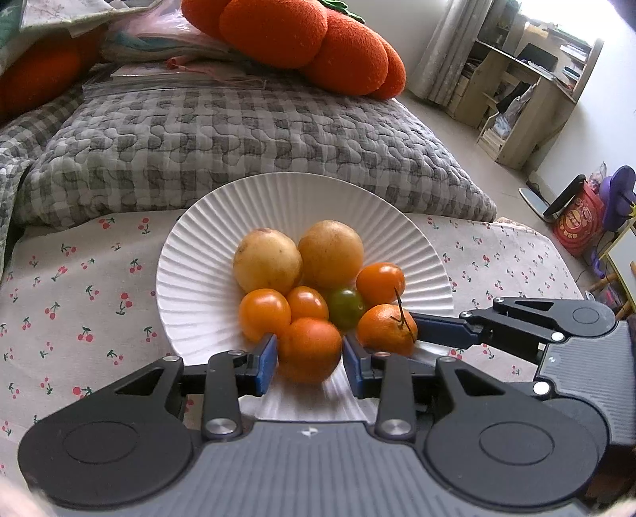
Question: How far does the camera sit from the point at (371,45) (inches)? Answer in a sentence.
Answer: The point at (371,45) lies at roughly 11.2 in from the camera.

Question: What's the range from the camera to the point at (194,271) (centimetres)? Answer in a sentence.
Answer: The point at (194,271) appears at a camera distance of 19.1 cm.

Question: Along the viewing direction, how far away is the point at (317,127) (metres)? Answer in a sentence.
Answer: From the lens, the point at (317,127) is about 0.281 m away.

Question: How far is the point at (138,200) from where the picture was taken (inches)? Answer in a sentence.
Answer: The distance between the lens and the point at (138,200) is 9.3 in.

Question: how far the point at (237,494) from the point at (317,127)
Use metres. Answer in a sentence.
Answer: The point at (237,494) and the point at (317,127) are 0.306 m apart.

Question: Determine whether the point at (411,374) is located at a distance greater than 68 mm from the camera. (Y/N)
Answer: Y

